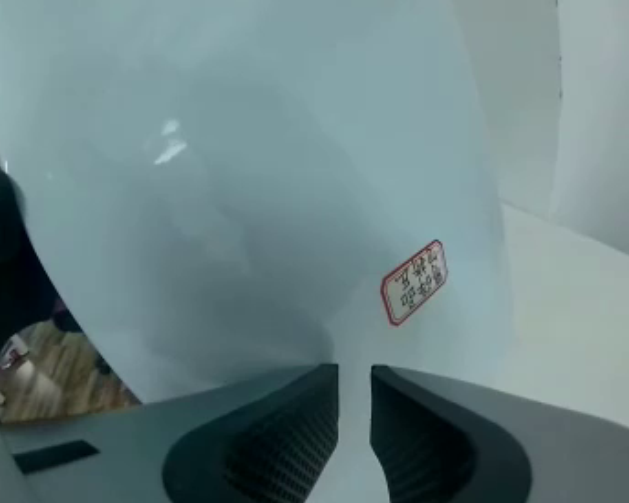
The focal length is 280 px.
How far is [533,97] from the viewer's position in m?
0.31

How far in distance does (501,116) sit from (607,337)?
392mm

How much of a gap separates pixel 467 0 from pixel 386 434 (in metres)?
0.61

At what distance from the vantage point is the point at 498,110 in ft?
1.26

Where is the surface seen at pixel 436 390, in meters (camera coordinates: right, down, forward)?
(0.037, 0.046, 0.079)

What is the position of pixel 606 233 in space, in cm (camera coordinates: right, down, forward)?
(60.6, -2.5, 38.5)

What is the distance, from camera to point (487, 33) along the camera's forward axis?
327mm

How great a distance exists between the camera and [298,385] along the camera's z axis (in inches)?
3.70

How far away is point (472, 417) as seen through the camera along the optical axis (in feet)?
0.19

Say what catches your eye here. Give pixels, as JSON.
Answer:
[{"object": "thin sheet", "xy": [236, 160]}, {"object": "small red-bordered sticker", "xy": [414, 282]}]

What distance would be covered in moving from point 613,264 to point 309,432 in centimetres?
44.7

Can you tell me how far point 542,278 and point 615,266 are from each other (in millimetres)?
121

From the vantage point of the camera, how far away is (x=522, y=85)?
0.32 metres

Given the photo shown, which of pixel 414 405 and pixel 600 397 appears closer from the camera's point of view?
pixel 414 405

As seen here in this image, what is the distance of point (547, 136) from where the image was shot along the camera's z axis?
31.3cm

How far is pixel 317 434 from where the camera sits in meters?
0.10

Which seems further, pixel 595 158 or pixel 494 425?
pixel 595 158

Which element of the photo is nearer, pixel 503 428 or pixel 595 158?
pixel 503 428
